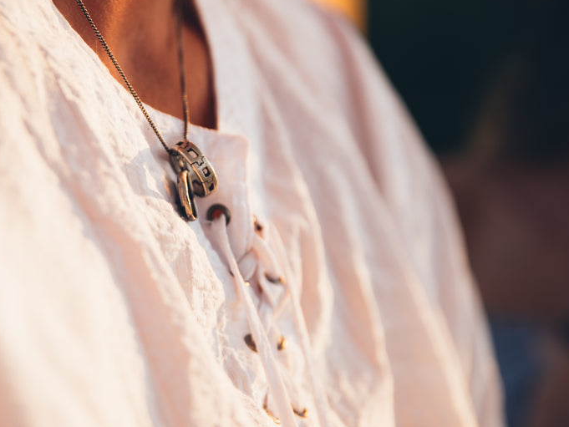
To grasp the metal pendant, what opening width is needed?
0.013 m.
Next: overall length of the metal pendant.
0.025 m.
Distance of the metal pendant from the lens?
0.316 m.
